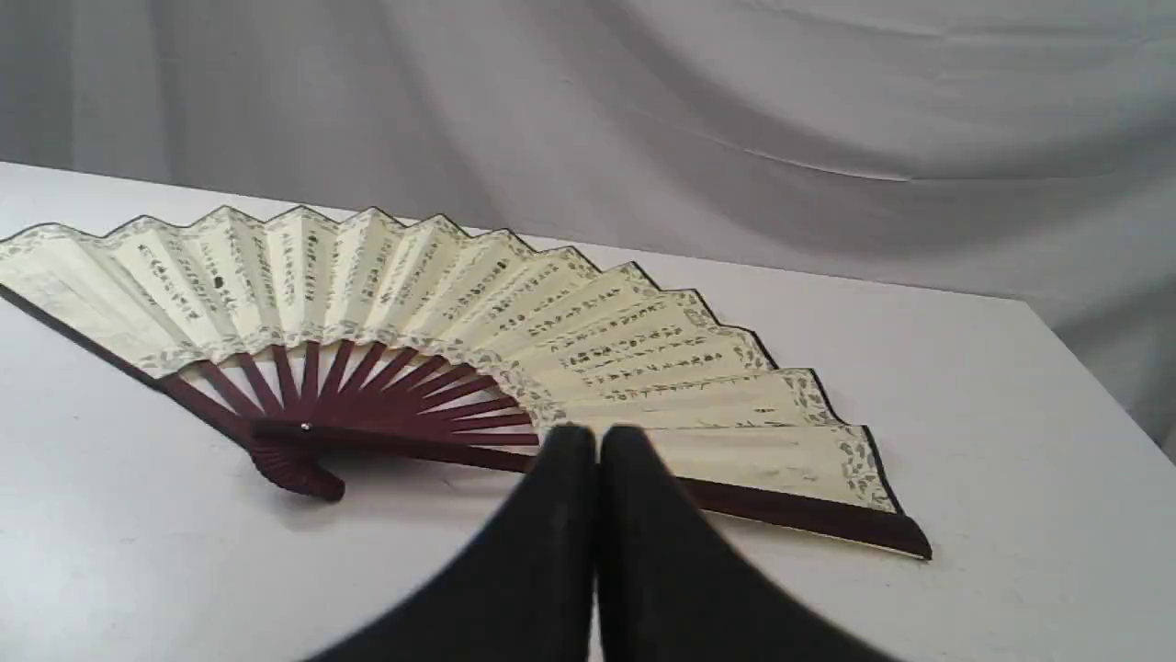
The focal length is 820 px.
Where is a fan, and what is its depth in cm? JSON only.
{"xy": [401, 336], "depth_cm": 51.1}
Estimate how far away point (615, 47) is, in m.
1.34
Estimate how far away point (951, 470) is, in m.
0.47
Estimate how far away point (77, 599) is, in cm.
33.0
